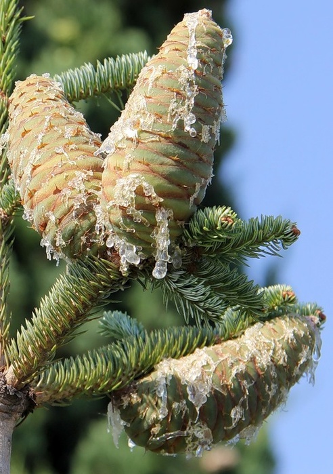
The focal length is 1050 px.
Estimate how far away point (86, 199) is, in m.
0.459
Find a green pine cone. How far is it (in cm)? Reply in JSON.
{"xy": [166, 144], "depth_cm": 44.4}
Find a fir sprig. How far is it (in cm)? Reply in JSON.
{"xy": [149, 350], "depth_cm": 52.6}
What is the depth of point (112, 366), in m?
0.509
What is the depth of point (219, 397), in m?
0.498
